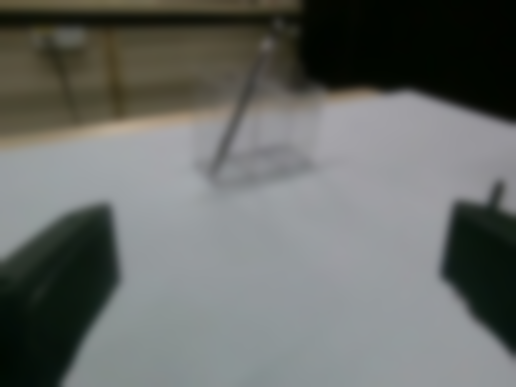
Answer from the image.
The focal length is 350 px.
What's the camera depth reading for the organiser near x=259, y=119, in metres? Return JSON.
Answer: {"answer_m": 0.330}
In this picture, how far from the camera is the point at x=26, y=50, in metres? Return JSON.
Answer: {"answer_m": 1.164}
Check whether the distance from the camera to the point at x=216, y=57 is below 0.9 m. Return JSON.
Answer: {"answer": false}
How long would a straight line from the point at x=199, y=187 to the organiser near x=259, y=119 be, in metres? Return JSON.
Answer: {"answer_m": 0.087}
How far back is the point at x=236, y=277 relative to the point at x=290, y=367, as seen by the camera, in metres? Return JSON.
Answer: {"answer_m": 0.052}
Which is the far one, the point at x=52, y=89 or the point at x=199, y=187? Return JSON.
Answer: {"answer": "point at x=52, y=89"}
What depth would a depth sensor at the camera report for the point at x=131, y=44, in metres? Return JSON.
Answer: {"answer_m": 1.379}
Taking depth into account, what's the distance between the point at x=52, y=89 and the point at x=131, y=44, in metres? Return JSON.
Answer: {"answer_m": 0.351}
